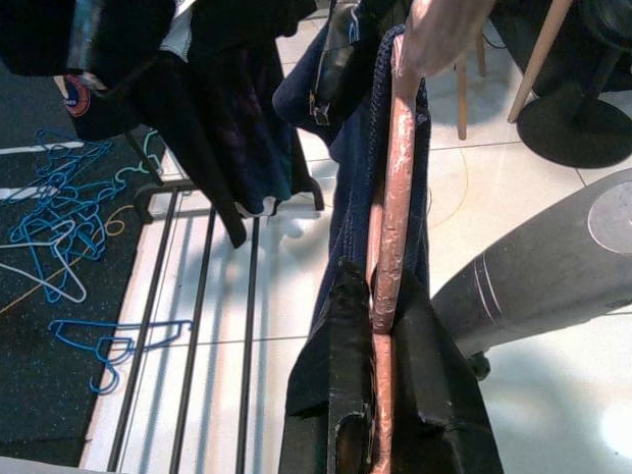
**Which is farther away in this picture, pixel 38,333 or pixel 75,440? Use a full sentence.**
Looking at pixel 38,333 and pixel 75,440, the one further back is pixel 38,333.

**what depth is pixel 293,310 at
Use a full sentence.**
Looking through the camera, pixel 293,310 is about 96.1 centimetres away.

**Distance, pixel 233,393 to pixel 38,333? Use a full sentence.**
Measured point to point, pixel 233,393 and pixel 38,333 are 46.8 centimetres apart.

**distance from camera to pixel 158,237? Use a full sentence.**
The camera is separated from pixel 158,237 by 109.9 centimetres.

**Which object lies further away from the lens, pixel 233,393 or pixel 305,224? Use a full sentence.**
From the camera's viewpoint, the farther of pixel 233,393 and pixel 305,224 is pixel 305,224.

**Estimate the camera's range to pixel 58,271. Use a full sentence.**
Pixel 58,271 sits 102.0 centimetres from the camera.

